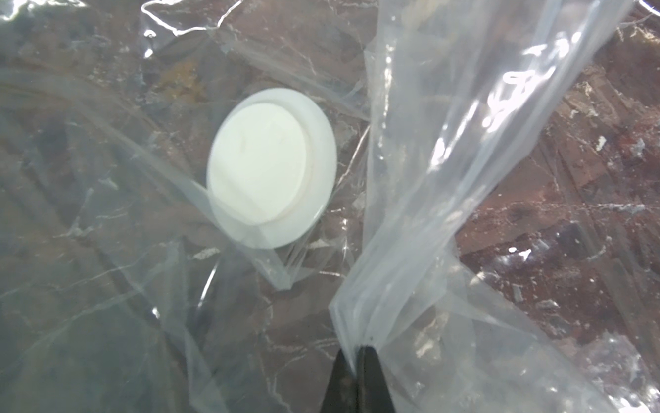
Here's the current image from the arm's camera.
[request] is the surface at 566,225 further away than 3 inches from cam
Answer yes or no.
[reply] Yes
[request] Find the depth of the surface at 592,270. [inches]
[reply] 5.5
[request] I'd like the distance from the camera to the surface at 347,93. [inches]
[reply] 6.4
